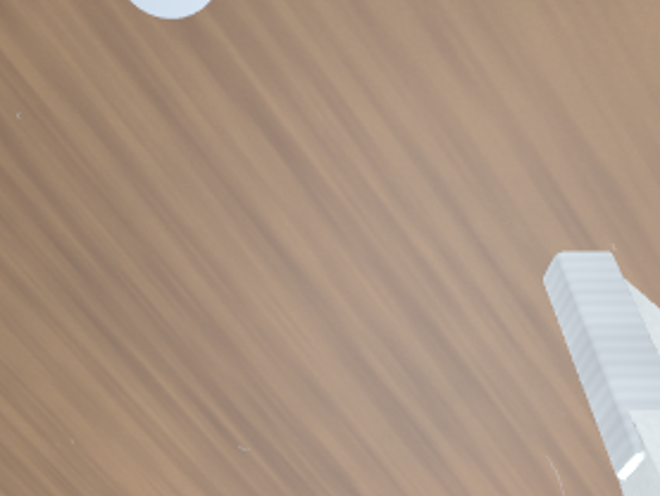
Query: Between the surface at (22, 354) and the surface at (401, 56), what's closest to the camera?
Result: the surface at (401, 56)
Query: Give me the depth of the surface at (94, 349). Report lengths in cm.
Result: 24.2 cm
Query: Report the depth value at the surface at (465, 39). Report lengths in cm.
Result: 17.6 cm
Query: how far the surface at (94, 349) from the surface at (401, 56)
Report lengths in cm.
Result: 12.2 cm
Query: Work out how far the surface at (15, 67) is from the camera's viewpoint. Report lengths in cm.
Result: 18.9 cm
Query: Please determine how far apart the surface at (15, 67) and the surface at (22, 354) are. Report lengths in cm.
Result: 9.4 cm
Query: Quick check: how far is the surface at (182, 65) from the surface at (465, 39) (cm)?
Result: 5.9 cm
